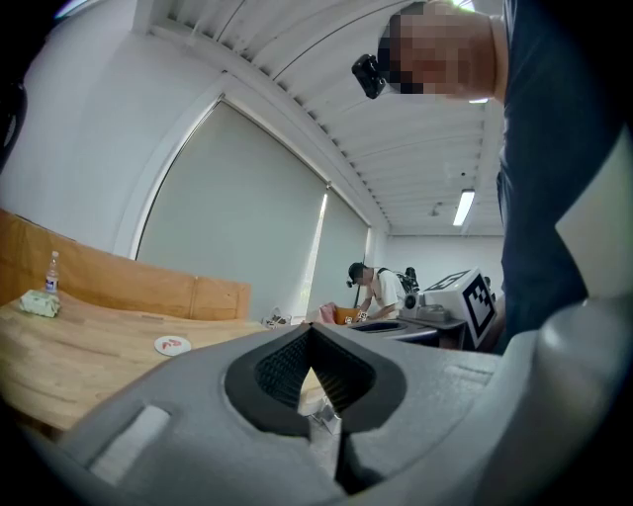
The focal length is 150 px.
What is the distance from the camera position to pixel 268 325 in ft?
4.519

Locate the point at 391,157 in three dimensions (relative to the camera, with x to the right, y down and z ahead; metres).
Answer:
(1.098, -1.413, 1.864)

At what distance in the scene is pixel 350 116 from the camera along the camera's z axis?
1396 mm

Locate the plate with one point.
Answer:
(172, 345)

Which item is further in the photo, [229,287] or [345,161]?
[345,161]

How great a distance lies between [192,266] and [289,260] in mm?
997

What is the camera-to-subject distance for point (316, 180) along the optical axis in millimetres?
2072

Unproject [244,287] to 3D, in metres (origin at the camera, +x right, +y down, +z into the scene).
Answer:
(-0.543, 0.261, 1.043)

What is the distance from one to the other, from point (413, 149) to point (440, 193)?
1182mm

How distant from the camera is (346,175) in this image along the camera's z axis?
222.2 cm

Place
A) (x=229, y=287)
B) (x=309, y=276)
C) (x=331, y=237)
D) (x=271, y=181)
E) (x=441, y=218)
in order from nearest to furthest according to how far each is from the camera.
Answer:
1. (x=229, y=287)
2. (x=271, y=181)
3. (x=309, y=276)
4. (x=331, y=237)
5. (x=441, y=218)

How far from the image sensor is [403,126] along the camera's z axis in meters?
1.346

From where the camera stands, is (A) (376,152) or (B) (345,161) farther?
(B) (345,161)

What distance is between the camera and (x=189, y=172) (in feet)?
2.877

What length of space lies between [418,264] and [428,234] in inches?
34.17

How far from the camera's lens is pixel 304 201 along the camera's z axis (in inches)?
74.20

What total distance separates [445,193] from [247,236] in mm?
3290

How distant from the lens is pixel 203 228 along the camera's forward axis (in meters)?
1.012
